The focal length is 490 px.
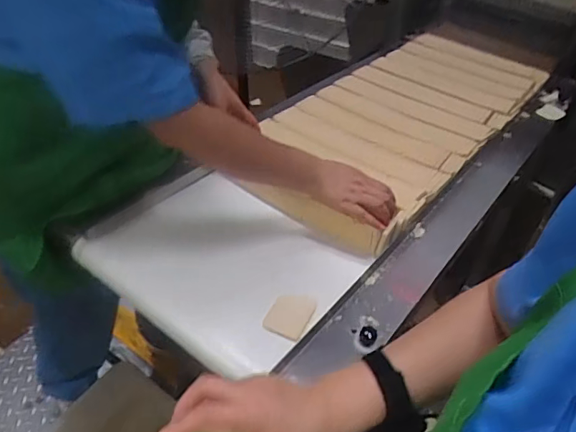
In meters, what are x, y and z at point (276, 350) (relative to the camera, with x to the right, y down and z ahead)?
(-0.015, 0.180, 0.657)

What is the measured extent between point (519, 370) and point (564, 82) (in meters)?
1.368

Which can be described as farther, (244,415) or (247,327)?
(247,327)

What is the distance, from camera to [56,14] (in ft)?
1.956

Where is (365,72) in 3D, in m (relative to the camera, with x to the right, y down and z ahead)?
(0.194, -0.359, 1.228)

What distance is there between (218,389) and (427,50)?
1.313m

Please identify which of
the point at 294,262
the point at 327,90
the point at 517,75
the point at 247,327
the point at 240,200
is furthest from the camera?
the point at 517,75

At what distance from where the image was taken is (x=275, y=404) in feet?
1.397

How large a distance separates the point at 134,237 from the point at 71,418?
0.618 metres

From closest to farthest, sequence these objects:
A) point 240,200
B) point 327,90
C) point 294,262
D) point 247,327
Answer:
point 247,327
point 294,262
point 240,200
point 327,90

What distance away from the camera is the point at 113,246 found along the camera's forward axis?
0.767 metres

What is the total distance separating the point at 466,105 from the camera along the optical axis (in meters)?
1.176

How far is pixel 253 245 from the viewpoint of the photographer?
794mm

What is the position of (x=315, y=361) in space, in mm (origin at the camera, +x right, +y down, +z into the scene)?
(37, 192, 647)

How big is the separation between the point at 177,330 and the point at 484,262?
1.036 m

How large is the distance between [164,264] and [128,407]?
0.634 metres

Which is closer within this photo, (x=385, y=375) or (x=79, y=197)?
(x=385, y=375)

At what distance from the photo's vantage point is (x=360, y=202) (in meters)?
0.761

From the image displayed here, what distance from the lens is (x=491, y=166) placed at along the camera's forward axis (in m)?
1.052

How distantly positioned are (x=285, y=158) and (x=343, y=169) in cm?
10.2

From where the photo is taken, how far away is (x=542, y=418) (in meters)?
0.247

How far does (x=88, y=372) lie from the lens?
1.241 m
